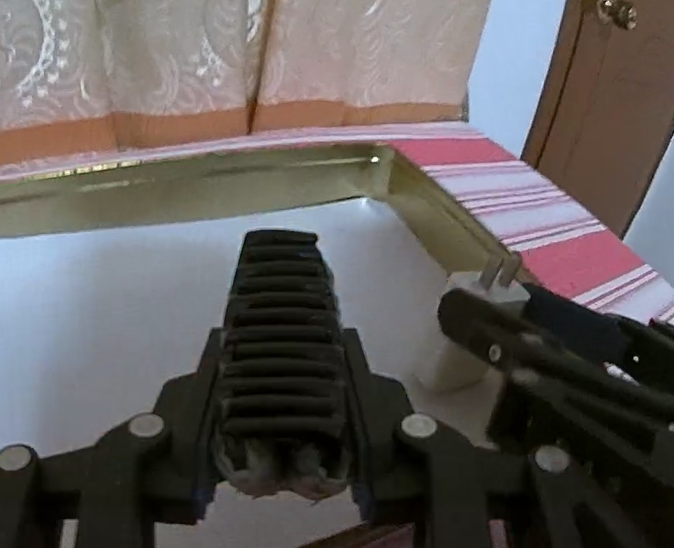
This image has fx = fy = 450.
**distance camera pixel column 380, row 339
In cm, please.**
Estimated at 21.8 cm.

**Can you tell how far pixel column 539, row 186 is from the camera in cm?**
Roughly 40.5 cm.

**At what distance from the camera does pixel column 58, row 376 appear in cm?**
16.4 cm, roughly.

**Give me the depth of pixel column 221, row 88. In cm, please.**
About 32.6 cm.

